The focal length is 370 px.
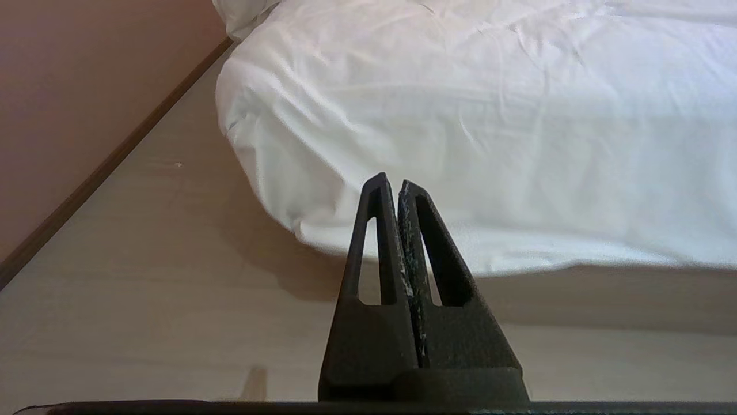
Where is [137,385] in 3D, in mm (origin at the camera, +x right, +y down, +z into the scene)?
(-454, 346, 725)

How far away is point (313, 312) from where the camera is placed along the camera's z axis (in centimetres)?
83.1

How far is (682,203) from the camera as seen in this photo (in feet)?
1.550

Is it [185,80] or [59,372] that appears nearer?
[59,372]

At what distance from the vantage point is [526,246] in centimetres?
53.3

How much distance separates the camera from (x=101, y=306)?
2.791 ft

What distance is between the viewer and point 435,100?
437 mm

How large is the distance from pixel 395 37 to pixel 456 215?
0.252 meters

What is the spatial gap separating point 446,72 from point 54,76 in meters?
1.125

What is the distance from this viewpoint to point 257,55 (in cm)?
47.7

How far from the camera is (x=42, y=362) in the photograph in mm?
760

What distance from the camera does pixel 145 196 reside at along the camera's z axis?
3.655 ft

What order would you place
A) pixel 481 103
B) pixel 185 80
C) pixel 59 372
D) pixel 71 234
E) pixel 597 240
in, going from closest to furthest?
pixel 481 103, pixel 597 240, pixel 59 372, pixel 71 234, pixel 185 80

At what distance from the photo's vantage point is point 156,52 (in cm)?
140.7

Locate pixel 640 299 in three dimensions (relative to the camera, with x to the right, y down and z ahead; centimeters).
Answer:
(55.1, 18.3, 75.0)

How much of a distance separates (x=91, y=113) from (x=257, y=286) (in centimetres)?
79.1

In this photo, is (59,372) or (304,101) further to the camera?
(59,372)

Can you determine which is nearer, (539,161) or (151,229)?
(539,161)

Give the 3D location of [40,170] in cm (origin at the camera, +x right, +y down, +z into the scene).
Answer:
(-86.9, -10.3, 97.6)

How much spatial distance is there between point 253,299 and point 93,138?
772 mm

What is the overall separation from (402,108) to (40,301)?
3.172 feet

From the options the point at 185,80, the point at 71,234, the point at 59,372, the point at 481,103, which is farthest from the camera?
the point at 185,80

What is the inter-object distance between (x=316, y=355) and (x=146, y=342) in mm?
369
